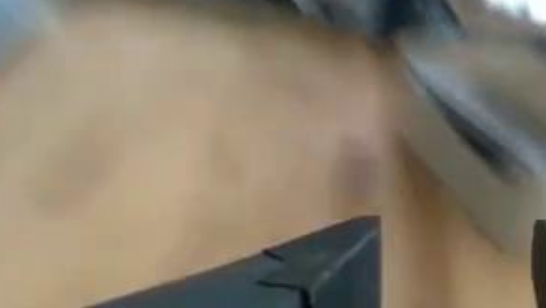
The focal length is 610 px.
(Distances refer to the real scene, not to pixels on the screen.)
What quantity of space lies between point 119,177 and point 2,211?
0.072 metres

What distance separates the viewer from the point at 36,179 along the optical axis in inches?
17.69

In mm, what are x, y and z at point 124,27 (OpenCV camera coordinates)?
(-135, -120, 610)

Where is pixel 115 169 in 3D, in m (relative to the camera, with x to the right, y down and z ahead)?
(-0.107, 0.011, 0.461)

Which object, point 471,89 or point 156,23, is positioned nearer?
point 471,89

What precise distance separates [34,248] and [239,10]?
348 mm

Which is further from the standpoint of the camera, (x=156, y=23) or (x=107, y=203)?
(x=156, y=23)

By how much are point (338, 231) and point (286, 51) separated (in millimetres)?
523

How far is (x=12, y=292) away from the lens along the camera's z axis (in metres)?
0.380

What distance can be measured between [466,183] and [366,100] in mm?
140

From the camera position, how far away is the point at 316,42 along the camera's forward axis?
0.626 m

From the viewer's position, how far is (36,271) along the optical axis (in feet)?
1.286

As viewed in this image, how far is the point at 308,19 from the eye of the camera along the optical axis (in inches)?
26.11

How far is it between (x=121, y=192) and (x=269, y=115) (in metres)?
0.140

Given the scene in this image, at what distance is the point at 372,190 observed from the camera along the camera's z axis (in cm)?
46.5

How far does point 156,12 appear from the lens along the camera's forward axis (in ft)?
2.096

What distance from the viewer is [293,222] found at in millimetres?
434

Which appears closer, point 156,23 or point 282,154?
point 282,154

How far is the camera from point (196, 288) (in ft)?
0.234

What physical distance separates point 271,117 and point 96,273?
0.195 metres

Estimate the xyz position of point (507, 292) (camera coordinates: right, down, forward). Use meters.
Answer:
(0.160, 0.095, 0.397)
